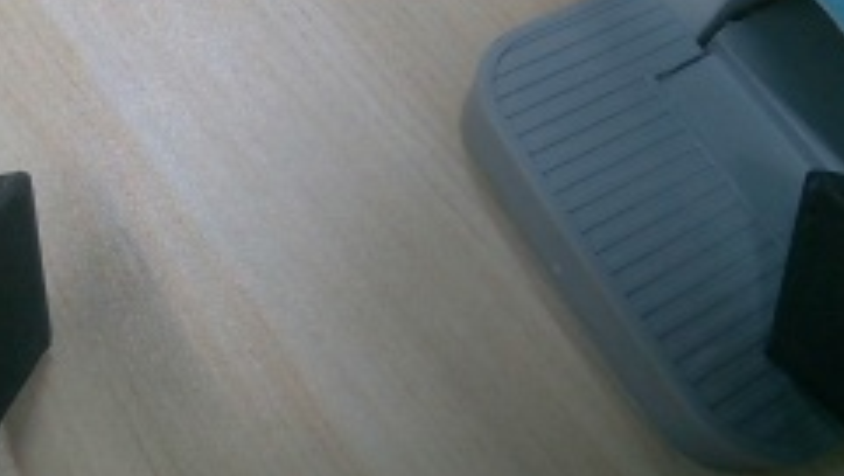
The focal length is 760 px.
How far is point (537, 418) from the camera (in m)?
0.10
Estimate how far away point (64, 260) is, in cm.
10.4
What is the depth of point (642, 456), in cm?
10.0
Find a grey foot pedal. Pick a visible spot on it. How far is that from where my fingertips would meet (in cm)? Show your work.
Where the fingertips would meet: pixel (395, 187), depth ≈ 11.2 cm
Grey foot pedal: pixel (639, 159), depth ≈ 10.5 cm
Forward = object depth − fingertip depth = 10.5 − 11.2 = -0.7 cm
Right of the fingertips ≈ 3.3 cm
Down from the fingertips ≈ -0.4 cm
Distance = √(forward² + right² + down²) = √((-0.7)² + 3.3² + (-0.4)²) = 3.4 cm
